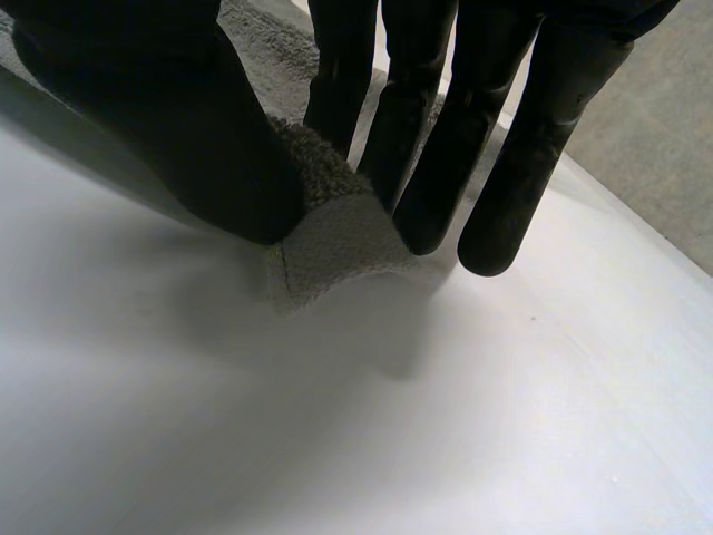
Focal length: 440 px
- Which is closer to the camera if you compare the surface at (x=244, y=344) and the surface at (x=608, y=171)?
- the surface at (x=244, y=344)
- Give me the range from the camera to the surface at (x=694, y=94). [mm]
- 664mm
- Depth check: which is nearer the camera, the surface at (x=287, y=414) or the surface at (x=176, y=231)?
- the surface at (x=287, y=414)
- Less than 45mm between the lens and the surface at (x=299, y=478)? Answer yes or no.
- no
